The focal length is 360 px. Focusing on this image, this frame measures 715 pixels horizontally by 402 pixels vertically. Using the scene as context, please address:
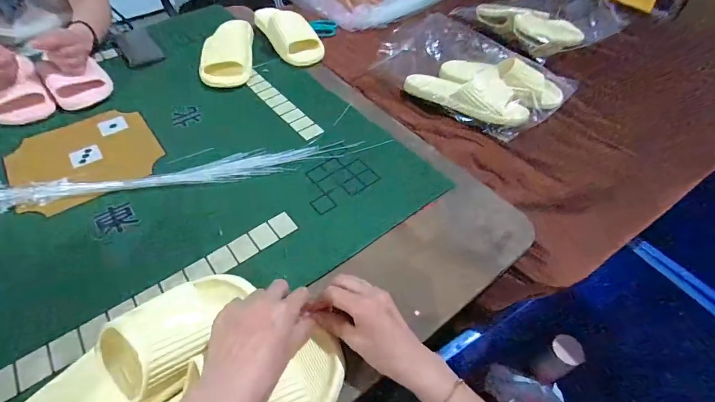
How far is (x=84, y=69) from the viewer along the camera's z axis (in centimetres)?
74.5

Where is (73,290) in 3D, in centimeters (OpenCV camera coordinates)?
(-36.4, 11.5, 47.3)

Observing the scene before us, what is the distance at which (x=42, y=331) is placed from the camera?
0.435 m

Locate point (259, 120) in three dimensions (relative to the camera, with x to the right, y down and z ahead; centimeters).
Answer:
(-18.7, -15.4, 69.2)

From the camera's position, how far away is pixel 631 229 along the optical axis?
2.291 feet

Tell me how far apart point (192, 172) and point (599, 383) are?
957 millimetres

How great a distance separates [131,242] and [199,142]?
22.3cm

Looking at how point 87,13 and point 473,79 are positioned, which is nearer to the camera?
point 473,79

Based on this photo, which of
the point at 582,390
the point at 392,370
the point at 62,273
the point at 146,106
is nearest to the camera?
the point at 392,370

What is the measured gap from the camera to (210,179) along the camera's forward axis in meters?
0.579

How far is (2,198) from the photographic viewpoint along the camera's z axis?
56.4 centimetres

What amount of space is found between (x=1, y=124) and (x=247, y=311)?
70.8 centimetres

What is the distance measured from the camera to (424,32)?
0.875m

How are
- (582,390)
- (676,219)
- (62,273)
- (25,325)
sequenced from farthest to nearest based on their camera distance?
(582,390) > (676,219) > (62,273) > (25,325)

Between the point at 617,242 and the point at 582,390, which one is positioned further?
the point at 582,390

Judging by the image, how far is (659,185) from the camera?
59.8 cm

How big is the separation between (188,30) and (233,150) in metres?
0.520

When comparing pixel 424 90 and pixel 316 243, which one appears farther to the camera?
pixel 424 90

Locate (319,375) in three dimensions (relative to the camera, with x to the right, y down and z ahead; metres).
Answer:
(-0.039, 0.183, 0.383)

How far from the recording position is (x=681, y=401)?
2.259 ft

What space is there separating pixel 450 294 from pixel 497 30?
2.340 feet

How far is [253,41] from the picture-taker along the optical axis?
0.865m

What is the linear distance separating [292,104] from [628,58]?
701 mm
